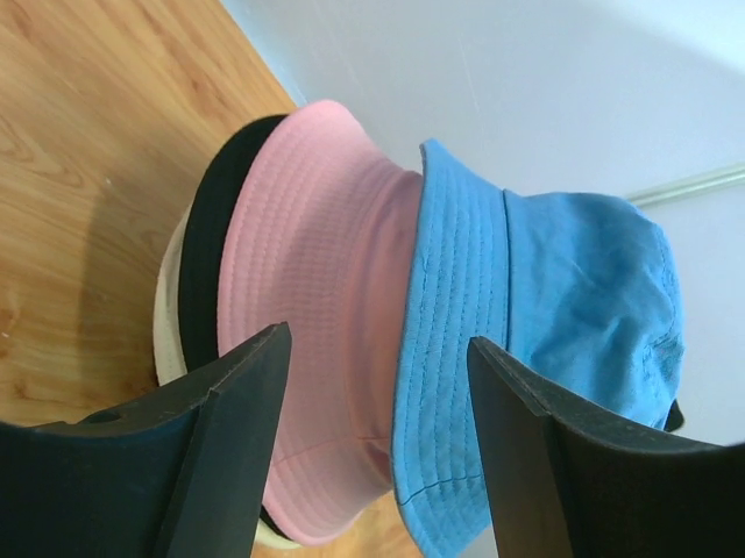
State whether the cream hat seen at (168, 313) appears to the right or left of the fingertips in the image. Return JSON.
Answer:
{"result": "left"}
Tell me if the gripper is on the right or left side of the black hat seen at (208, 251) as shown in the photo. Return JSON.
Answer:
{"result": "right"}
